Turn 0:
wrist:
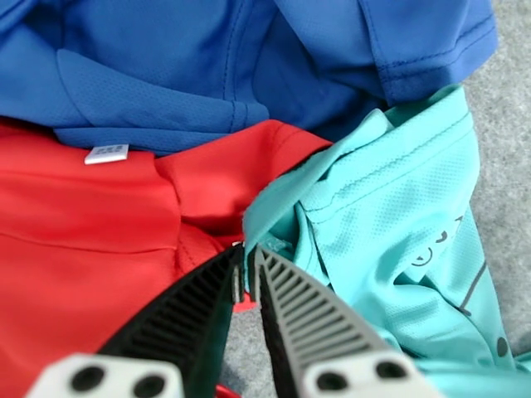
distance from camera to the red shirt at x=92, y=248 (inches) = 5.3
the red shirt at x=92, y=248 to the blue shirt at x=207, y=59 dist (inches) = 3.5
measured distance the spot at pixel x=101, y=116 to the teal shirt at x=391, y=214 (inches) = 4.7
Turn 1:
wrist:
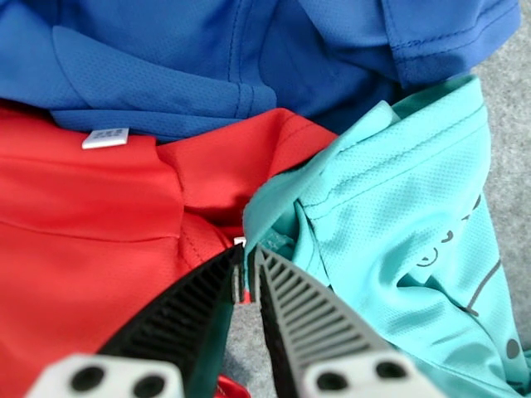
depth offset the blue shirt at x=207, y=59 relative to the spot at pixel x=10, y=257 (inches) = 1.0
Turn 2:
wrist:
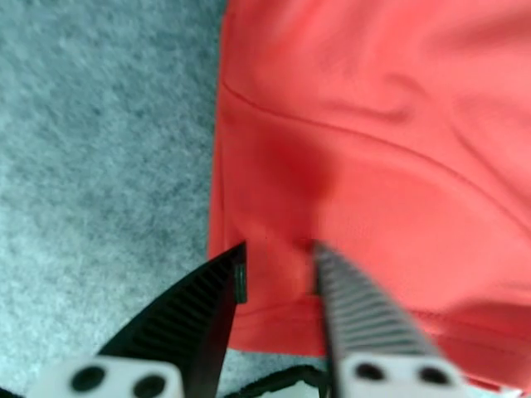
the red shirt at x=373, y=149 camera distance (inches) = 4.6
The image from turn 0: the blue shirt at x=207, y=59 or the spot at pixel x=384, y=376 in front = spot at pixel x=384, y=376
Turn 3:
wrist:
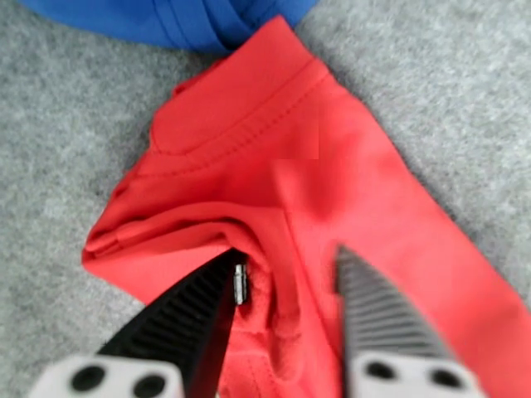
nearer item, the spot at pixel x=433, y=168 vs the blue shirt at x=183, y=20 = blue shirt at x=183, y=20
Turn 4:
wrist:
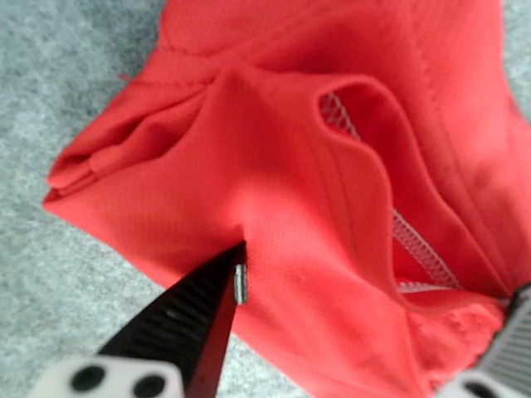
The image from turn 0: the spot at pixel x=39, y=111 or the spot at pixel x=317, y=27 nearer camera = spot at pixel x=39, y=111
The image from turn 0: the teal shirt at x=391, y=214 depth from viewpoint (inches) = 5.9
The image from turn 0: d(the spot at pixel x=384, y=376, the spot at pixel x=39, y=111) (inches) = 5.7
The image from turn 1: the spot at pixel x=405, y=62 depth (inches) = 6.3
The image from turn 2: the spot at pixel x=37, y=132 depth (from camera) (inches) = 4.7
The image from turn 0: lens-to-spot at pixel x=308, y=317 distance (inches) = 3.7
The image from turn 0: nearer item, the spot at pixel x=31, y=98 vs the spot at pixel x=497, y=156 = spot at pixel x=31, y=98
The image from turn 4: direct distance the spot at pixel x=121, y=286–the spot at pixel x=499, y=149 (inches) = 4.9
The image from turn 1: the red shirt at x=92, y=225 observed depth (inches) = 5.1
